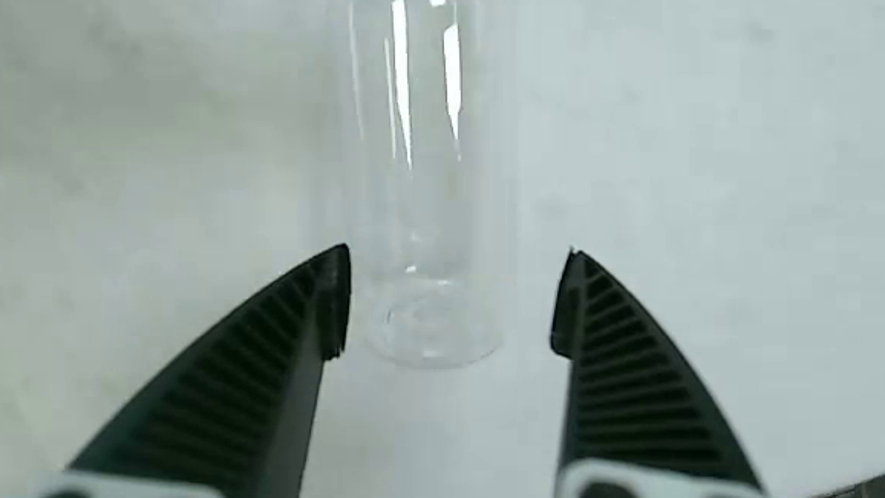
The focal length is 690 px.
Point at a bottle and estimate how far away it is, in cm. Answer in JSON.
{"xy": [420, 40], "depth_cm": 17.8}
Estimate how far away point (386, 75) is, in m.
0.18
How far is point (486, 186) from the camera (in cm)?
19.1
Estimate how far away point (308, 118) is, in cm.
18.2
